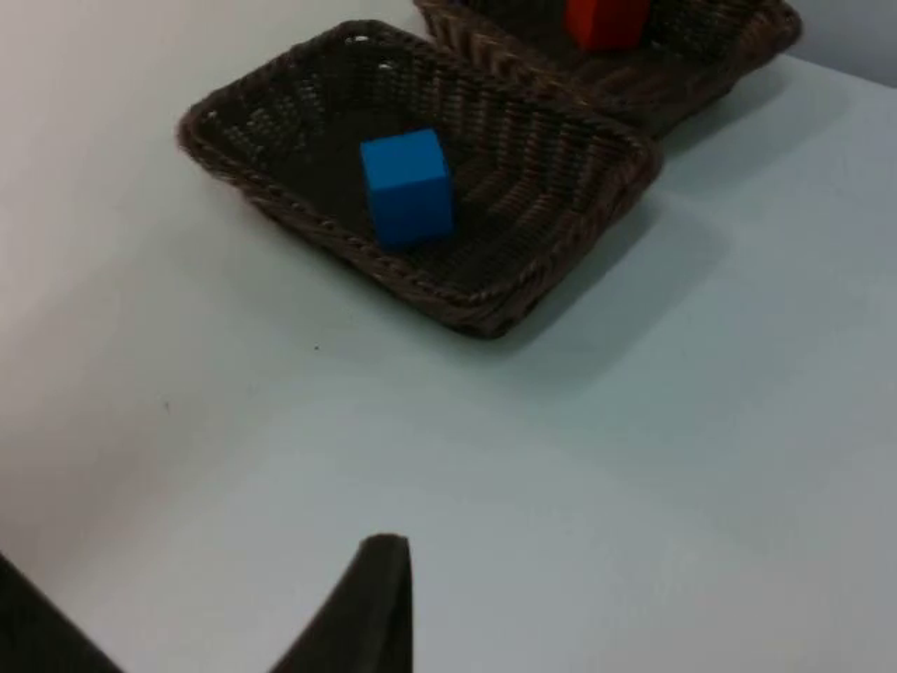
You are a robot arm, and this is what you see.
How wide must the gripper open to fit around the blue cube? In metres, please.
0.052m
